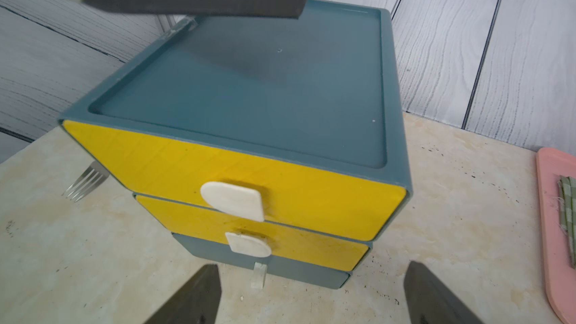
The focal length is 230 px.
Relative to the gripper, is the fork at 94,175 on the left?
=> Yes.
Would the gripper still be short of the fork at 94,175 after advancing 50 cm in the direction it points?
=> No.
How far is the yellow drawer at 304,246 from where the fingertips are? [cm]
=> 9.8 cm.
